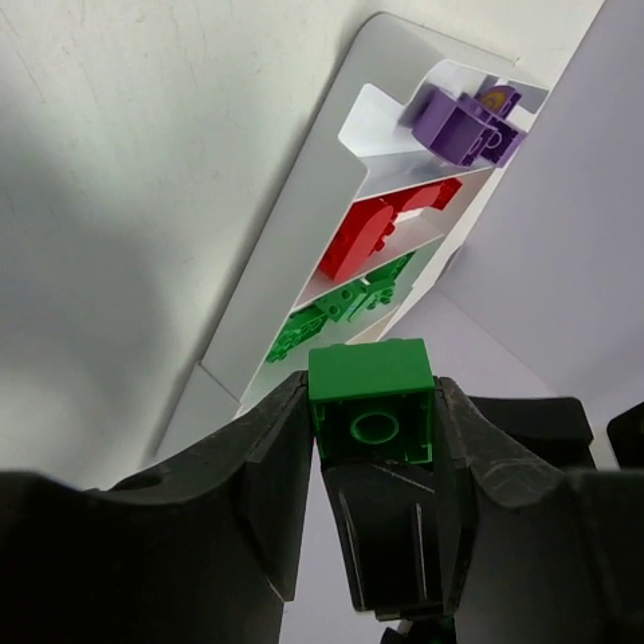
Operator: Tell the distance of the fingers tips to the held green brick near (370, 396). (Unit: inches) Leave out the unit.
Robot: 0.7
